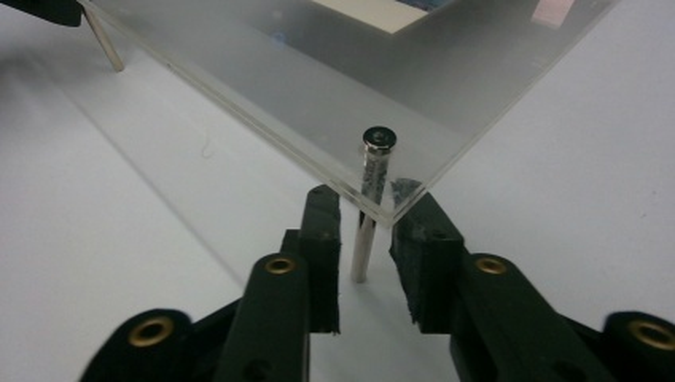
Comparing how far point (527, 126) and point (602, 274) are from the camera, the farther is point (527, 126).
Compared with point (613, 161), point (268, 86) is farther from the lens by 52 mm.
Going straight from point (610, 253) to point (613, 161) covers 44 mm.
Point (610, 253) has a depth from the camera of 124 mm.
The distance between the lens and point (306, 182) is 158 mm.
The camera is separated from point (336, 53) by 205 mm.
